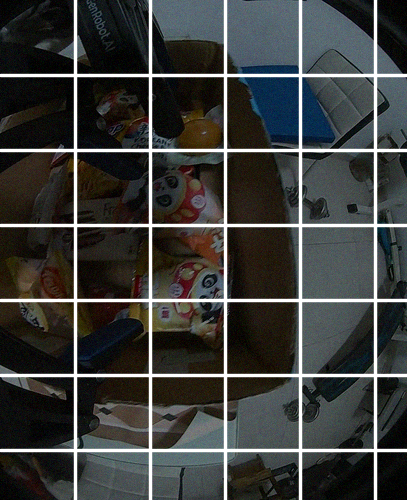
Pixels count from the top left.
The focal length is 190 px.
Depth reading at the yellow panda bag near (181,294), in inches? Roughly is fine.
6 in
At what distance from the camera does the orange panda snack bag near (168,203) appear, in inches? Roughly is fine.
6 in
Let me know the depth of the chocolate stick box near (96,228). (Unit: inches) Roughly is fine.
6 in
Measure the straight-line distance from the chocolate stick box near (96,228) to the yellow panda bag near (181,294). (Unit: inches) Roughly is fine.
4 in
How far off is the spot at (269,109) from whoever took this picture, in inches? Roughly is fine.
20 in
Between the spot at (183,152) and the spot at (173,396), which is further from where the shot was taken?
the spot at (183,152)
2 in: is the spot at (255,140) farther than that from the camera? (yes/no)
yes
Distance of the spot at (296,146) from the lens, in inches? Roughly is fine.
23 in
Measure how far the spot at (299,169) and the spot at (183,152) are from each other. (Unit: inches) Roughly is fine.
47 in
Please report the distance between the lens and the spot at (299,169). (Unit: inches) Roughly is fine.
41 in
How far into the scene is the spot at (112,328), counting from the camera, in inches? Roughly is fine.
4 in
